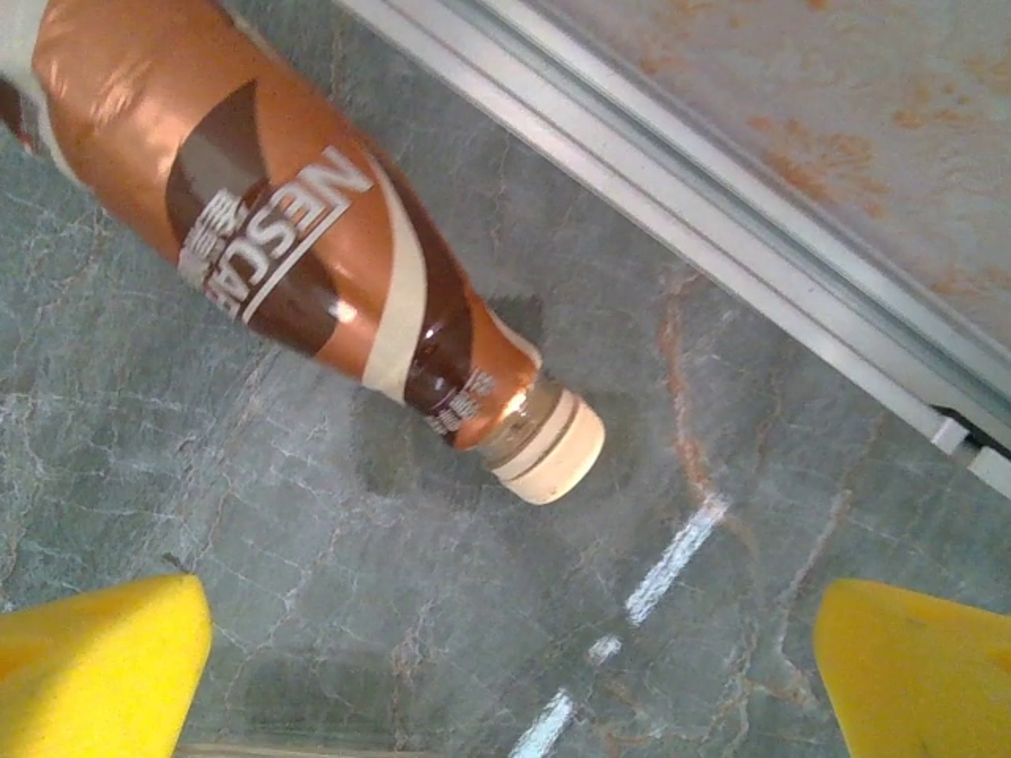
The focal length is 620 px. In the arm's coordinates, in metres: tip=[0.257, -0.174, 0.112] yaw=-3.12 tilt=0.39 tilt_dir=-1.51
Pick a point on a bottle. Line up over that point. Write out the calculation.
Bottle: at (160, 101)
Where the gripper would land: (517, 491)
Gap right in the image ≈ -0.070 m
Gap up in the image ≈ 0.087 m
Image right, in the arm's axes = (cos(yaw), sin(yaw)) = (cos(-3.12), sin(-3.12)) = (-1.000, -0.022)
Image up, in the arm's axes = (-sin(yaw), cos(yaw)) = (0.022, -1.000)
Move = gap right × image right + gap up × image up = -0.070 × (-1.000, -0.022) + 0.087 × (0.022, -1.000) = (0.072, -0.085) m
Target = tip + move = (0.257, -0.174) + (0.072, -0.085) = (0.329, -0.259) m
Length of the move = √(0.072² + (-0.085)²) = 0.111 m
Lined up to begin with (within 0.02 m)? 0.111 ≥ 0.02, so no
